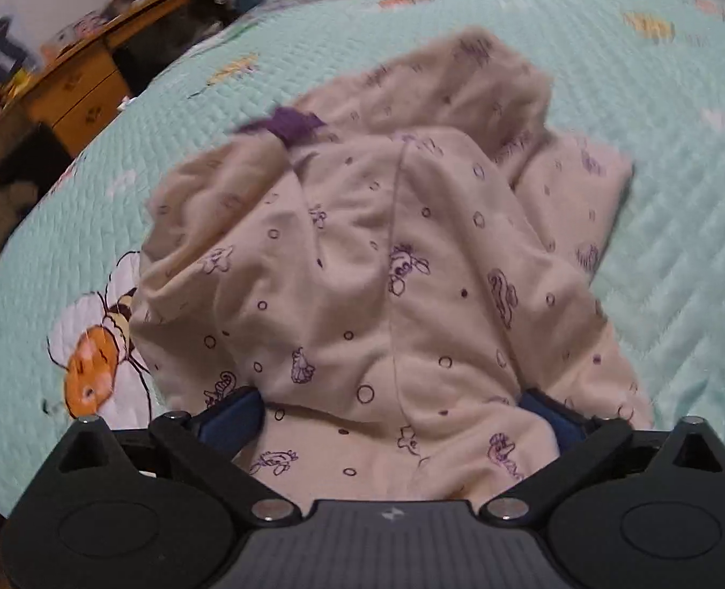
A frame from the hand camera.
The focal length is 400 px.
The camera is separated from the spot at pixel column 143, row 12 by 124.0 centimetres.
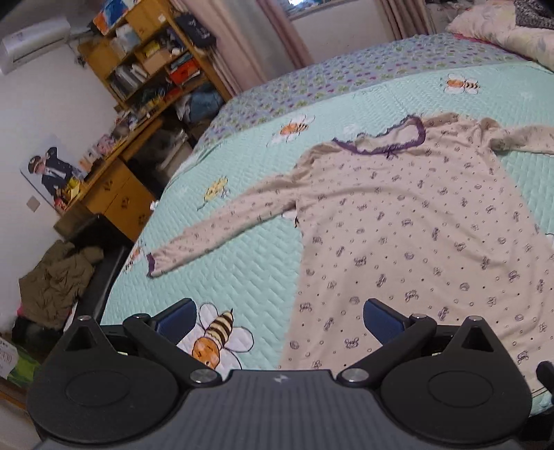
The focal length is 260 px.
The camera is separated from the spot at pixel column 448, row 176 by 40.4 centimetres.
